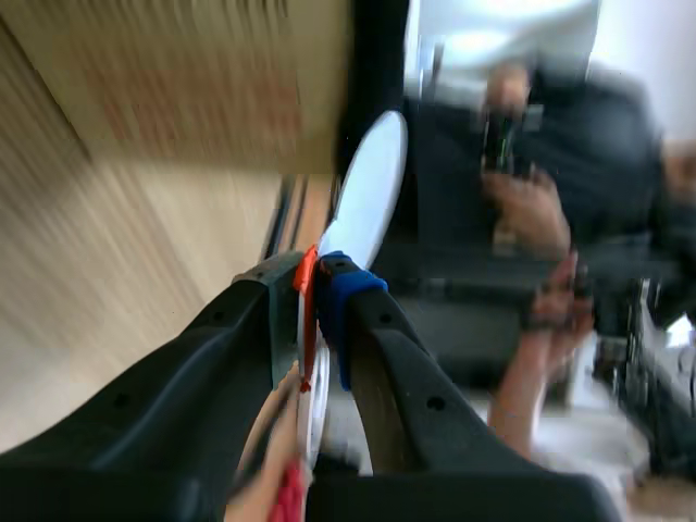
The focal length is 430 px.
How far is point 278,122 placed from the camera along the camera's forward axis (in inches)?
5.18

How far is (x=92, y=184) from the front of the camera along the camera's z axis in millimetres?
161

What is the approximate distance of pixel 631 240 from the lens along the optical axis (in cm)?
84.0

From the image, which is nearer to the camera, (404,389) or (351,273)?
(404,389)

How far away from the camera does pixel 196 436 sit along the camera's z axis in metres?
0.066

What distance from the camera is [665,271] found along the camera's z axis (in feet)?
2.376

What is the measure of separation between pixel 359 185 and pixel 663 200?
91.3cm

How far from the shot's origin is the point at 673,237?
0.760m

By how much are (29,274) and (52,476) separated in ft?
0.396

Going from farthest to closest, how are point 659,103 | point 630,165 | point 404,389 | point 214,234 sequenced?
point 659,103 → point 630,165 → point 214,234 → point 404,389

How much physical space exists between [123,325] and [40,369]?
45 millimetres

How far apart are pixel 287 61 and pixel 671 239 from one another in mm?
878

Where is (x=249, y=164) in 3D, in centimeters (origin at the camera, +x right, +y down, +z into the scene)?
(-3.7, -3.3, 14.9)

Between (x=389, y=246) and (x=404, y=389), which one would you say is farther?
(x=389, y=246)

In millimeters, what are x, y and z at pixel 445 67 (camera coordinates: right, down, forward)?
(581, -1222, 2716)

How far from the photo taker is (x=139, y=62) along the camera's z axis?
0.122m

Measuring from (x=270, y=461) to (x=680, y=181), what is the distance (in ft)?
3.188

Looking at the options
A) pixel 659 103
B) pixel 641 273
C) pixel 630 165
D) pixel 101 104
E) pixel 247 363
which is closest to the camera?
pixel 247 363

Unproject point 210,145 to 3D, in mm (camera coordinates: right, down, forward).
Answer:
(-49, -38, 144)

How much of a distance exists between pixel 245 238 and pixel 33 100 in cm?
19.8

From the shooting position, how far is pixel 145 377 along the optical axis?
0.206 feet

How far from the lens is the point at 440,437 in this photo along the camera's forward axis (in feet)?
0.181
